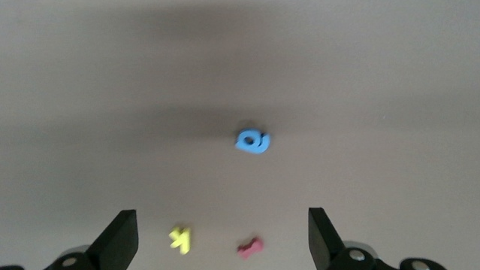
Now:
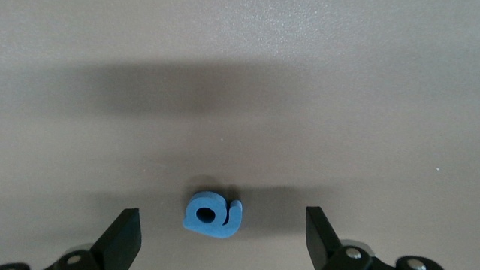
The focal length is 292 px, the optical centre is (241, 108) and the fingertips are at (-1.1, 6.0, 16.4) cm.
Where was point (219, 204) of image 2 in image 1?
[257, 135]
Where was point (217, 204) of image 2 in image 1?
[255, 134]
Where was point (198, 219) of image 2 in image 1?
[244, 143]
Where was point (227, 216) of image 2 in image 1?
[261, 141]
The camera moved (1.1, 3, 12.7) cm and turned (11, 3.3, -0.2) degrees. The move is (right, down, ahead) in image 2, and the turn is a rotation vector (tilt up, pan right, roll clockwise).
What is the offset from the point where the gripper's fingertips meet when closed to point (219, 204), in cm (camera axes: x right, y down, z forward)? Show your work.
Same point in image 1: (257, 135)
Lens distortion: small
Corrected for the turn = (257, 135) rotated by (-11, -3.3, 0.2) degrees = (240, 193)
Parallax in x = 240 - 219 = 21 px
Pixels from centre = 240 - 241 = -1 px
Depth = (focal length * move right - pixels from centre * move ahead) / parallax = (292 * 1.1 - (-1) * 12.7) / 21 = (321.2 - (-12.7)) / 21 = 333.9 / 21 = 15.9 cm
Right of the camera = (x - centre x) * depth / focal length = (219 - 241) * 15.9 / 292 = -1.2 cm
Down from the camera = (y - centre y) * depth / focal length = (204 - 108) * 15.9 / 292 = 5.2 cm
From the fingertips = (right, down, depth) - fingertips = (-1.2, 5.2, 15.9) - (-1.1, 6.0, 16.4) = (-0.1, -0.8, -0.5) cm
If I closed now, would that point be between the fingertips? yes
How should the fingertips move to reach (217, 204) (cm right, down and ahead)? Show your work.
Same point in image 1: (255, 134)
Lens distortion: small
Corrected for the turn = (255, 134) rotated by (-11, -3.3, 0.2) degrees = (238, 192)
Parallax in x = 238 - 217 = 21 px
Pixels from centre = 238 - 241 = -3 px
Depth = (focal length * move right - pixels from centre * move ahead) / parallax = (292 * 1.1 - (-3) * 12.7) / 21 = (321.2 - (-38.1)) / 21 = 359.3 / 21 = 17.1 cm
Right of the camera = (x - centre x) * depth / focal length = (217 - 241) * 17.1 / 292 = -1.4 cm
Down from the camera = (y - centre y) * depth / focal length = (204 - 108) * 17.1 / 292 = 5.6 cm
From the fingertips = (right, down, depth) - fingertips = (-1.4, 5.6, 17.1) - (-1.1, 6.0, 16.4) = (-0.3, -0.4, 0.7) cm
If I closed now, would that point be between the fingertips? maybe
